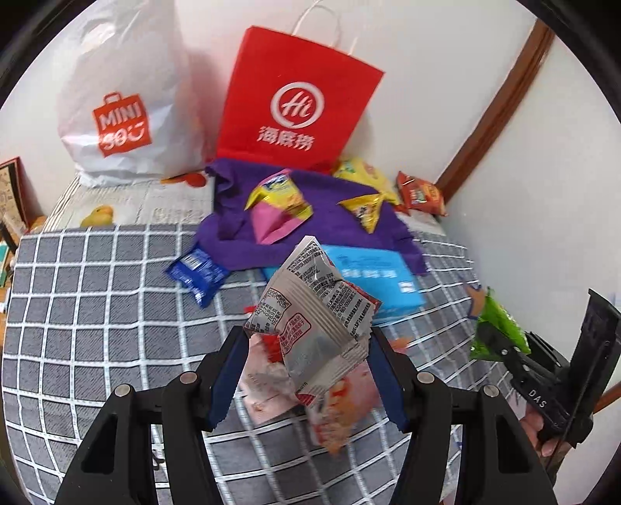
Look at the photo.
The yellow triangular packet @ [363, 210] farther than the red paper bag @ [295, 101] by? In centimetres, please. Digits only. 9.8
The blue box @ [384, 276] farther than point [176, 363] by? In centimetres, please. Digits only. 8.6
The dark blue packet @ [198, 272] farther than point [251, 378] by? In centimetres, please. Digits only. 4.9
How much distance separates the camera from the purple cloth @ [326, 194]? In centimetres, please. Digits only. 44.8
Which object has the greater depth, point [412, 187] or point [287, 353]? point [412, 187]
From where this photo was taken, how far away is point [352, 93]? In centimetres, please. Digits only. 31.1
